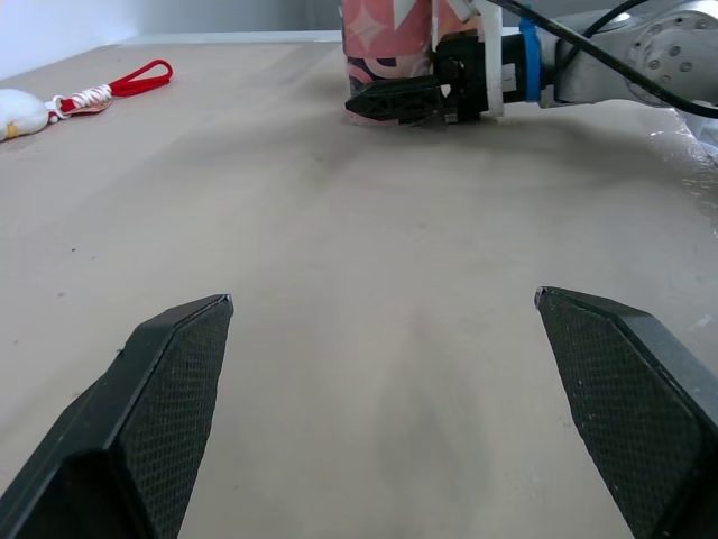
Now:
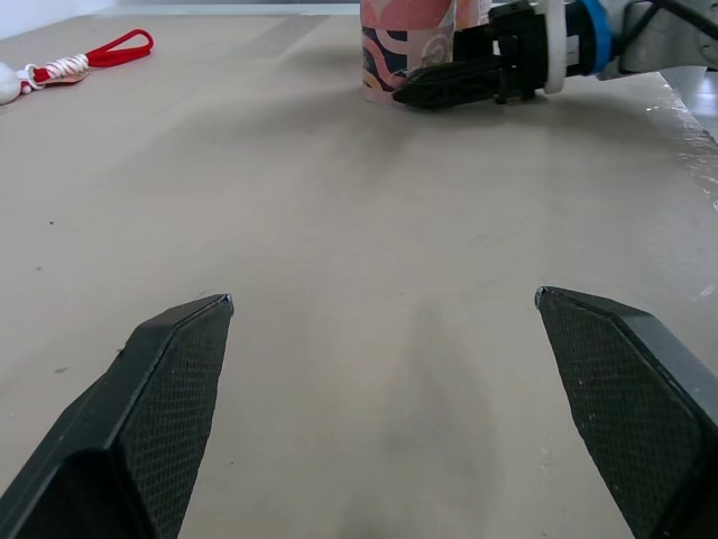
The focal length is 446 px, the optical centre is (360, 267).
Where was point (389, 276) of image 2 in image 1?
[389, 303]
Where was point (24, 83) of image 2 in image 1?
[51, 113]
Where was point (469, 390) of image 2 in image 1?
[462, 417]
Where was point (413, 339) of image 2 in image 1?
[409, 366]
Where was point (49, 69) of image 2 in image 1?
[75, 99]
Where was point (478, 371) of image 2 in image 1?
[471, 398]
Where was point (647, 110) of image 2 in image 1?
[651, 135]
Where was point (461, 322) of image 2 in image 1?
[457, 349]
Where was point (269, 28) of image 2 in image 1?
[283, 56]
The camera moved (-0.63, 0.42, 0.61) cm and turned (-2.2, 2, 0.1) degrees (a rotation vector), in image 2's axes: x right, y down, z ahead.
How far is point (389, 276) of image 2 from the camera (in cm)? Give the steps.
Match in image 1: (389, 303)
Lens distortion: small
Without the rotation = (389, 303) rotated by (2.2, -2, -0.1) degrees = (373, 286)
Shift in x = 373 - 389 = -16 px
Pixels from centre = 373 - 360 = 13 px
Depth = (focal length * move right - pixels from centre * move ahead) / shift = (446 * (-0.63) - 13 * 0.61) / (-16) = (-280.98 - 7.93) / (-16) = -288.91 / (-16) = 18.1 cm
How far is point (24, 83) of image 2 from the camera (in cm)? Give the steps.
Match in image 1: (51, 113)
Lens distortion: small
Without the rotation = (51, 113) rotated by (2.2, -2, -0.1) degrees = (22, 90)
Shift in y = 90 - 83 = 7 px, too small to triangulate
Estimated depth: about 38.4 cm
